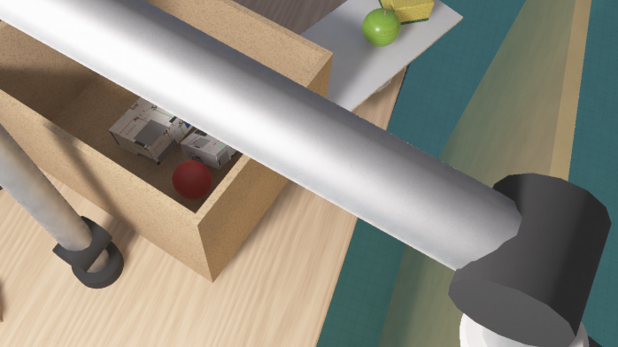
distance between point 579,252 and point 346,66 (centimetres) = 70
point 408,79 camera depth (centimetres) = 204
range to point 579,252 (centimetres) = 23
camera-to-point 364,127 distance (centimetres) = 24
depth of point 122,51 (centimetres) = 24
